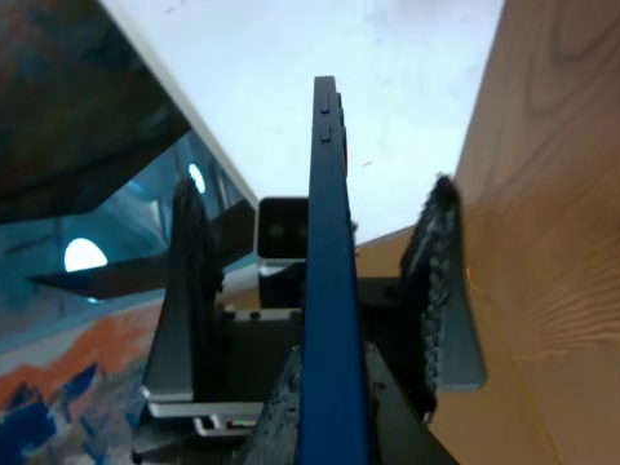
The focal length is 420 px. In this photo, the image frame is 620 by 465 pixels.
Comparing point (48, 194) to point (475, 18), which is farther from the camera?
point (48, 194)

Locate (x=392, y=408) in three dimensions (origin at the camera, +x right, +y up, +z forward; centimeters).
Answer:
(1.3, -2.9, 6.8)

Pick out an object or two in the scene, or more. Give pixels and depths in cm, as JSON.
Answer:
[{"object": "phone", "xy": [326, 220], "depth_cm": 10.4}]

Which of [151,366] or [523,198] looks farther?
[523,198]

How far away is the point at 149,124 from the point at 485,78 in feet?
3.116

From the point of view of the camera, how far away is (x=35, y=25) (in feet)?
3.791

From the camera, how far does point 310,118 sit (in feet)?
1.723

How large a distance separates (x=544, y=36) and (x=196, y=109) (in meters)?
0.360

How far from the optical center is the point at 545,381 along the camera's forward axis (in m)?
0.694

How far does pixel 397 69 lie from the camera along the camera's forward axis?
48.4cm

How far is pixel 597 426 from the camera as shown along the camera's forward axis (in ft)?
1.838

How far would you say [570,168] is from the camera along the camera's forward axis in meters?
0.425

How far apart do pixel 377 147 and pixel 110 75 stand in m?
0.910

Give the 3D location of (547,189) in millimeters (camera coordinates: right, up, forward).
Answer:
(280, 51, 484)

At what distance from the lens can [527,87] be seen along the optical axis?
1.478 feet

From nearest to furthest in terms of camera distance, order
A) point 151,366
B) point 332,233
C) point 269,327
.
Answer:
point 332,233 → point 151,366 → point 269,327

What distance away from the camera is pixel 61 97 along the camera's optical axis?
117.3 cm

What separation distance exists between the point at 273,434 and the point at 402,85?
0.513 meters
